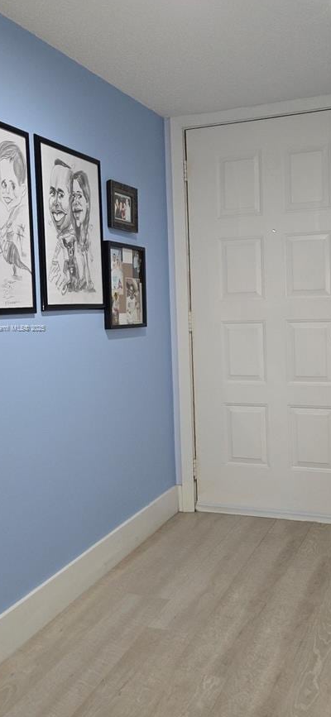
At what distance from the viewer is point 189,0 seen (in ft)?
7.29

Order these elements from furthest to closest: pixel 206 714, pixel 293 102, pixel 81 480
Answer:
pixel 293 102, pixel 81 480, pixel 206 714

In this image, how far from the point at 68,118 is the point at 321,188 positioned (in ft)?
4.58

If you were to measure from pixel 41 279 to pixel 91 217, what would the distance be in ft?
1.62

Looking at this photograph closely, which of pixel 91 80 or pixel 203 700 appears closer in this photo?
pixel 203 700

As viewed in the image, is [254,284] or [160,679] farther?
[254,284]

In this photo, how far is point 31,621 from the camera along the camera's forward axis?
2.47 m

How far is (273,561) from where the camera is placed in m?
3.01

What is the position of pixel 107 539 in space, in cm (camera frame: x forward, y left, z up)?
(300, 26, -81)

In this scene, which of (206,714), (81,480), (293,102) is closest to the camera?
(206,714)

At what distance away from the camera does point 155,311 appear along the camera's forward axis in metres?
3.60

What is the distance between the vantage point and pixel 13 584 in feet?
7.82

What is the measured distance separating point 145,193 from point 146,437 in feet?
4.20

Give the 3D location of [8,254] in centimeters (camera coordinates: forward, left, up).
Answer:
(234, 56, 37)

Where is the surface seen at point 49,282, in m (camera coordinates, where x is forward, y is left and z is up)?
(2.56, 0.45, 0.30)

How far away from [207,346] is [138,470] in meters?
0.82

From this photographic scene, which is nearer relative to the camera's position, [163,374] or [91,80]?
[91,80]

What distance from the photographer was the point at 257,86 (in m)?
3.14

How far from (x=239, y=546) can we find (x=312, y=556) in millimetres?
361

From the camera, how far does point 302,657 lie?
2.24m

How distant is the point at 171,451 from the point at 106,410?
879 millimetres

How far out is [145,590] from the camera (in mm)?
2788

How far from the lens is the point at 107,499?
9.98ft
